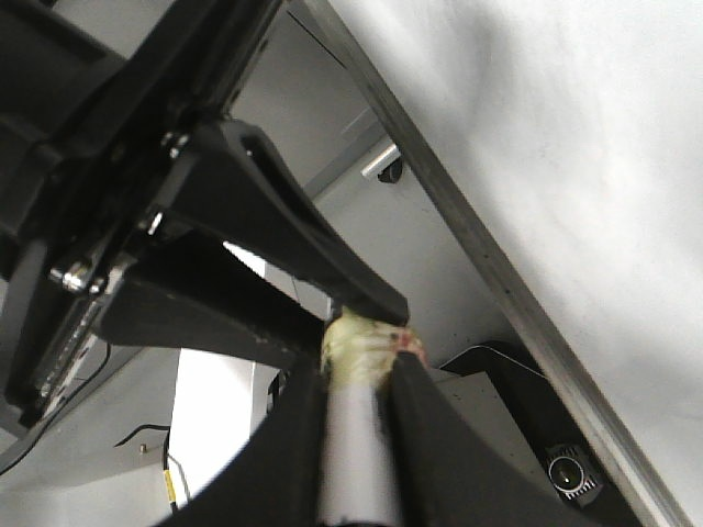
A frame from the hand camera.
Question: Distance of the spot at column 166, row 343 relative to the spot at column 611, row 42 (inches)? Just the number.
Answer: 5.9

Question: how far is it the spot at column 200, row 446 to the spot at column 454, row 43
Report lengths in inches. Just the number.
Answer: 19.2

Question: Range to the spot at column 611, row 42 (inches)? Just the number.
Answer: 6.0

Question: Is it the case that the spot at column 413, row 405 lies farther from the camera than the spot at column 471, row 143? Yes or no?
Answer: no

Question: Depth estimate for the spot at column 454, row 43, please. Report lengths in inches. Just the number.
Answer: 9.0

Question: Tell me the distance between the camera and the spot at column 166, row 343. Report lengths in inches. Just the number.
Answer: 5.8

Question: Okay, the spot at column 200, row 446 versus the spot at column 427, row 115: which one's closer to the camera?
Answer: spot at column 427, row 115

